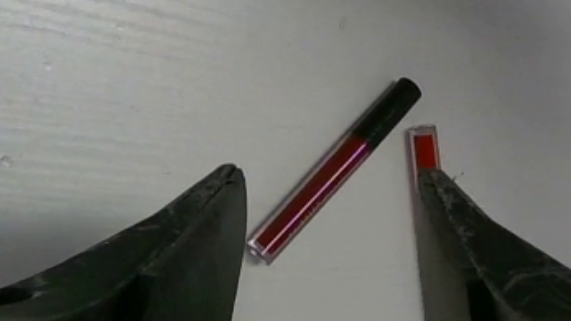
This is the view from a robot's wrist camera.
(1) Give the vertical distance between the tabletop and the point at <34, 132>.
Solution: 0.0 centimeters
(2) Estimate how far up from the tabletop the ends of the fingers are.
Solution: 11.3 centimeters
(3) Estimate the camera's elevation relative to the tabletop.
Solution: 23.7 centimeters
